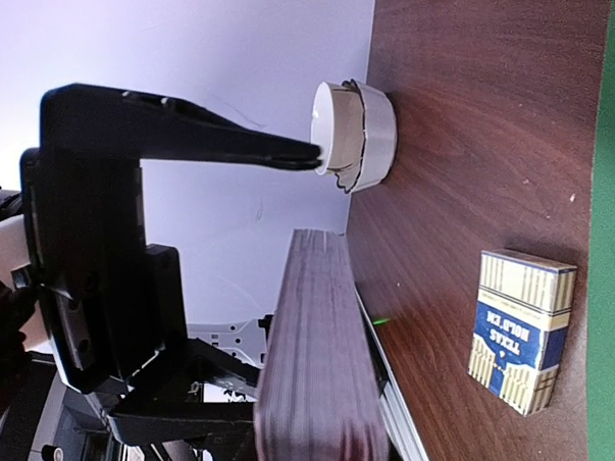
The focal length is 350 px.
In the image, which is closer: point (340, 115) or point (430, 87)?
point (430, 87)

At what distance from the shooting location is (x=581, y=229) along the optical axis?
0.473 feet

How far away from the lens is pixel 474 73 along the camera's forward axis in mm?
226

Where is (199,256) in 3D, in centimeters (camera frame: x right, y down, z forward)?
(-20.5, 4.9, 63.4)

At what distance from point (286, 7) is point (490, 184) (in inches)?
15.49

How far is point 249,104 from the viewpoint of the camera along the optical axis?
0.507 metres

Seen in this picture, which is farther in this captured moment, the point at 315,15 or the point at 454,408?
the point at 315,15

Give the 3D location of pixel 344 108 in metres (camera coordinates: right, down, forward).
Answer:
(0.039, -0.131, 0.357)

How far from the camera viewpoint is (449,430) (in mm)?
261

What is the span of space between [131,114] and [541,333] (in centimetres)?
20.7

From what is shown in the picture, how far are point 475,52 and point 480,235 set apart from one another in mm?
141

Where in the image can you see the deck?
[321,372]

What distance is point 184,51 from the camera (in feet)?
1.460

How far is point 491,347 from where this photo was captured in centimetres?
19.5

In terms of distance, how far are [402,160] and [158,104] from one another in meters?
0.292

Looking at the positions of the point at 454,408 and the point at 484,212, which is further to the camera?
the point at 454,408

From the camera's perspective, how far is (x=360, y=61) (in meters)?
0.485

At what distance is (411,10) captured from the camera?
1.004ft
